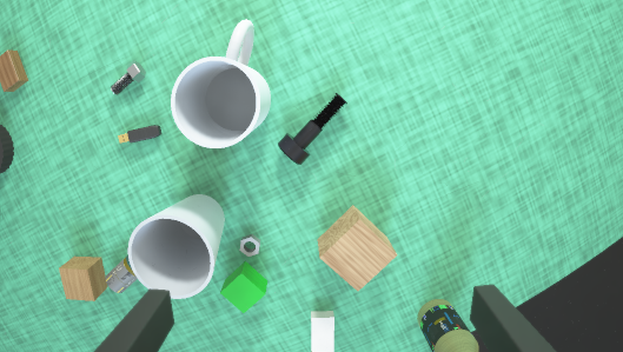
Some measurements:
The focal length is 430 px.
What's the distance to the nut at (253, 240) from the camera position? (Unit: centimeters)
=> 43.2 cm
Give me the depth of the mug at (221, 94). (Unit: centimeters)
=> 40.9 cm
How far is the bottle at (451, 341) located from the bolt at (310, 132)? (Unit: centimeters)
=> 24.3 cm
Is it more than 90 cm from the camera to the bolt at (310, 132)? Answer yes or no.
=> no
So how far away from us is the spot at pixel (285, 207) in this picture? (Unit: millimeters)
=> 437 mm
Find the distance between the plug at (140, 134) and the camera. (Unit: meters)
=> 0.407 m
